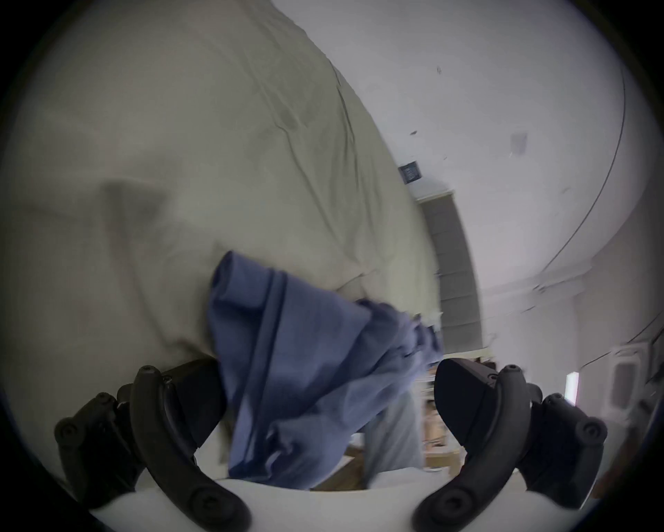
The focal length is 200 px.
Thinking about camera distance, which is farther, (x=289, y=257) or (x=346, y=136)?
(x=346, y=136)

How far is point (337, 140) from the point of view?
1.023 ft

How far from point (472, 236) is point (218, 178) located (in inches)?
67.81

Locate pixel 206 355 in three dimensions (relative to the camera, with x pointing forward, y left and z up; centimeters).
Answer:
(8.3, 6.6, -4.7)

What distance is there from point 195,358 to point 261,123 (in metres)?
0.188

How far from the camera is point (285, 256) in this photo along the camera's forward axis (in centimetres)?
15.4

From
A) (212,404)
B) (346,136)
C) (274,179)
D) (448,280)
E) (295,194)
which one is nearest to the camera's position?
(212,404)

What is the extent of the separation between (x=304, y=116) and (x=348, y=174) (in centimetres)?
13.3

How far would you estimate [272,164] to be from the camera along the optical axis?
152 mm

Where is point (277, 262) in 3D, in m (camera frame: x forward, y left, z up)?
(0.145, 0.041, 0.003)

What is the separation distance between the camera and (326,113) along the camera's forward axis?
0.296 metres

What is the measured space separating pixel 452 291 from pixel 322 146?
123.1 cm

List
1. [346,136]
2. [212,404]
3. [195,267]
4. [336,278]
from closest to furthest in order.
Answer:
[212,404]
[195,267]
[336,278]
[346,136]

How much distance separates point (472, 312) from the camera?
1051 mm

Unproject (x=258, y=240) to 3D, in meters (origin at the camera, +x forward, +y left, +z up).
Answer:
(0.130, 0.051, 0.018)

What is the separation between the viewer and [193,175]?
0.087 m

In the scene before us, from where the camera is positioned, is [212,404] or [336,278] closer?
[212,404]

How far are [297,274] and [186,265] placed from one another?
9.2cm

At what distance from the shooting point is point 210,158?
0.098 m

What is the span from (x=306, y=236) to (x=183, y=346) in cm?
13.8

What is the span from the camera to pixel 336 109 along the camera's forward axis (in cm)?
35.5

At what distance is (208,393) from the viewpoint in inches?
2.44

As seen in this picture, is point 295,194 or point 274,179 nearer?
point 274,179
